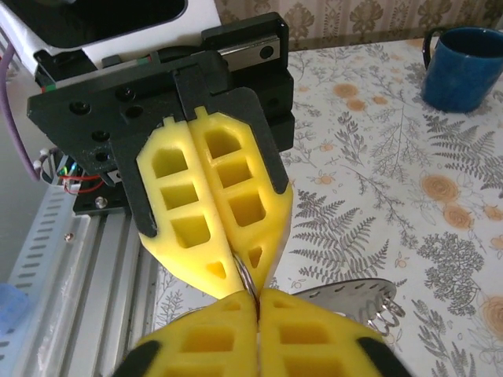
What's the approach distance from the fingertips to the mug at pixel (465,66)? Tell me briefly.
About 33.7 centimetres, forward only.
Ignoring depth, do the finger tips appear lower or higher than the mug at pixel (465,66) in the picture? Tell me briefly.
In the picture, the finger tips appear lower than the mug at pixel (465,66).
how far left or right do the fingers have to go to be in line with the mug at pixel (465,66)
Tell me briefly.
It comes to 26.7 centimetres right.
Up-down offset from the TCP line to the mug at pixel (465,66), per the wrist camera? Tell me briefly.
It's 5.0 centimetres up.
